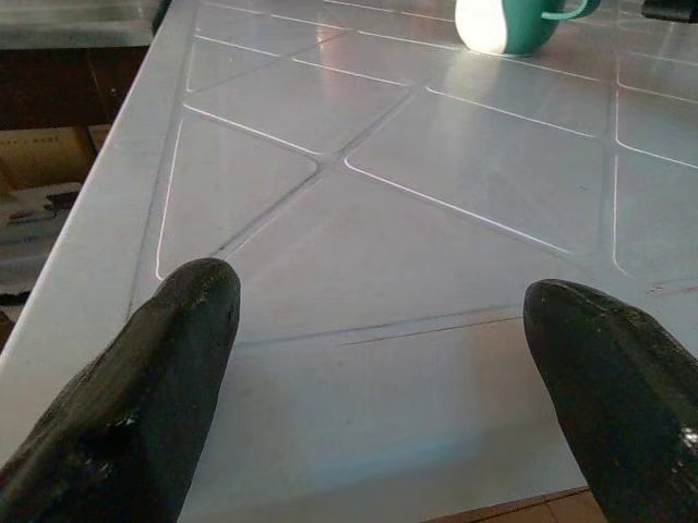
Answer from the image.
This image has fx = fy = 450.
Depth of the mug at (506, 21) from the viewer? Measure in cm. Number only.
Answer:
30.4
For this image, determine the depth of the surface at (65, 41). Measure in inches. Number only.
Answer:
14.9
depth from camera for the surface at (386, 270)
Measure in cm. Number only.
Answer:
13.2
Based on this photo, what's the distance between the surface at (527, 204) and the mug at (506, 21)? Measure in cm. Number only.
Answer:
20.2
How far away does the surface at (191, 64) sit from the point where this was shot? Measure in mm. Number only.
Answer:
284
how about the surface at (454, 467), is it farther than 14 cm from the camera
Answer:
no
